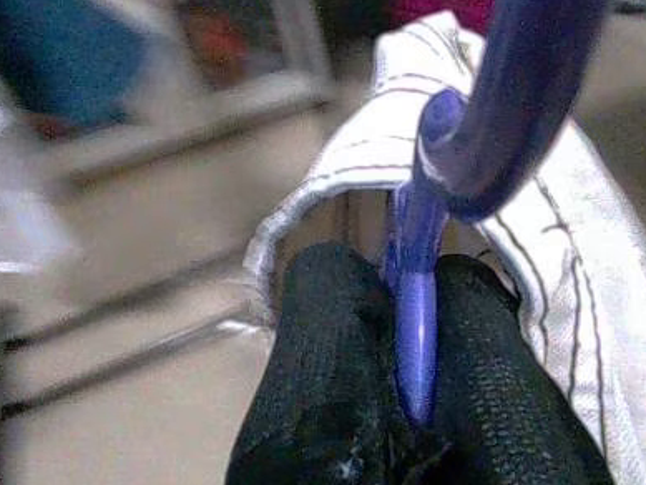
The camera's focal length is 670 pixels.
Need to know if the point at column 422, row 231 is further from the camera than the point at column 271, row 289. (yes/no)
no
Can you tell how far the point at column 525, row 236 is from the camera?
9.4 centimetres
Based on this photo, what's the distance between the point at column 525, row 236 and the point at column 437, row 168?
3.9 centimetres
